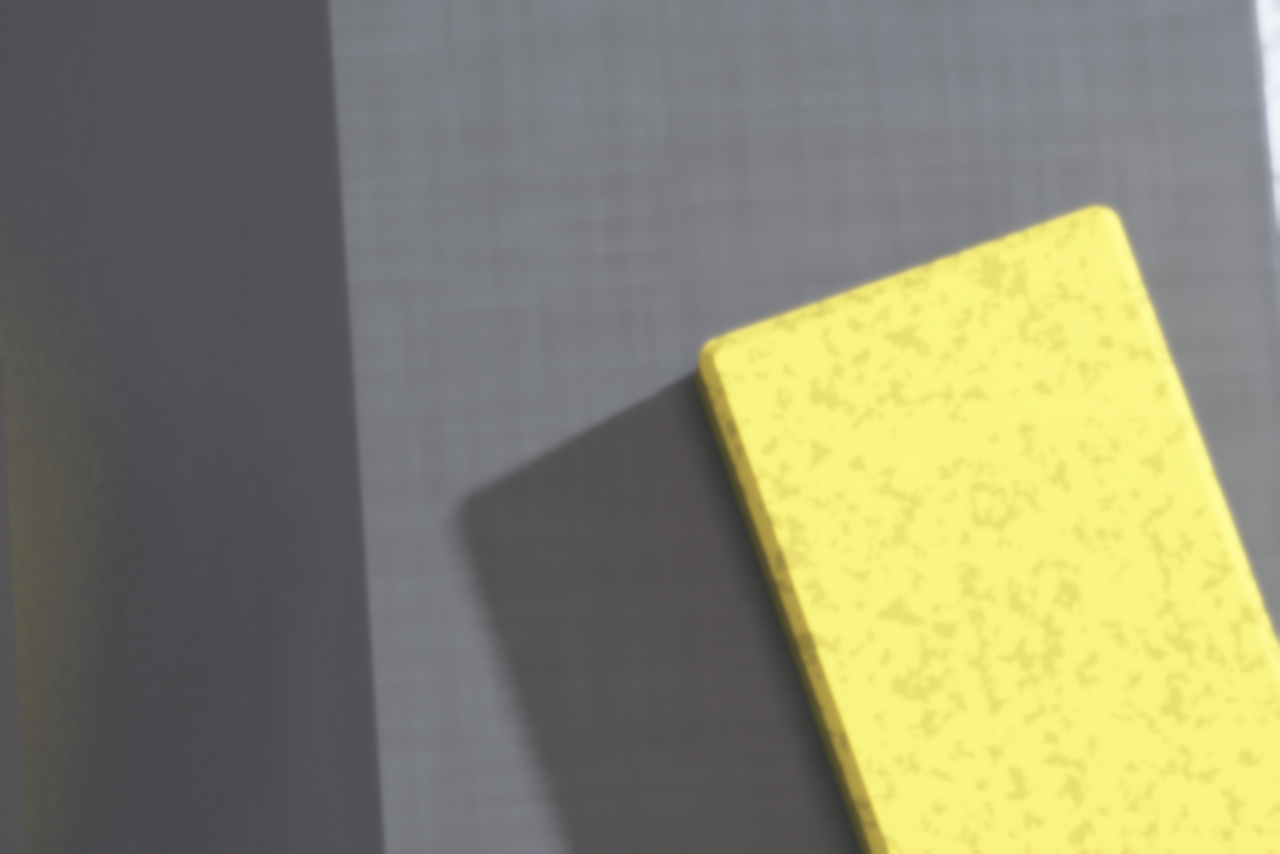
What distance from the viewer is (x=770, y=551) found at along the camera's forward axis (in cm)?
27.1

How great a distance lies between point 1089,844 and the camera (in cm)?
26.6

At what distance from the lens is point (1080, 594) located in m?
0.27

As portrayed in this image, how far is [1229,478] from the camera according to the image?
11.82 inches

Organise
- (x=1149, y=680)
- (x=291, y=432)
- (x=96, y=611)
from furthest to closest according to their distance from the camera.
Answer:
(x=1149, y=680) > (x=291, y=432) > (x=96, y=611)

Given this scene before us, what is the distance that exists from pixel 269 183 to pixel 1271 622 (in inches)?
6.10

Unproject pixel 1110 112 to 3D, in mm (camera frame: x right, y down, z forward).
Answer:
(68, -46, 305)

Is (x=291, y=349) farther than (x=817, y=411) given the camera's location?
No

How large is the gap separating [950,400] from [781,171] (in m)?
0.05

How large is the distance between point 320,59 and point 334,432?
0.05 meters

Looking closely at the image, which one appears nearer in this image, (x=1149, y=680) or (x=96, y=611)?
(x=96, y=611)

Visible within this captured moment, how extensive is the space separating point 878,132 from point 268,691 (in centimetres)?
13.5

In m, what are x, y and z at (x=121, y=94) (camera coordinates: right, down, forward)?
(-0.042, -0.027, 0.169)

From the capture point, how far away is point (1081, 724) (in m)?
0.27

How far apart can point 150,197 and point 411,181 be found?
128mm

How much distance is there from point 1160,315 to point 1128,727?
2.59 inches

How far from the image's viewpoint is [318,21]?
0.29 metres

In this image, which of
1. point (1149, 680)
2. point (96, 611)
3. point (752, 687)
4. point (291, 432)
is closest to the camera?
point (96, 611)

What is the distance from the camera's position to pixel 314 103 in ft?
0.93

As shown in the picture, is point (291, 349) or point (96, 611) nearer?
point (96, 611)

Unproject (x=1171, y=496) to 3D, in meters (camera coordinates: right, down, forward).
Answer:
(0.068, 0.009, 0.270)

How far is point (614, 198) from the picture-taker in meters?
0.30

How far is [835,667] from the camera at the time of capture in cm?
26.8
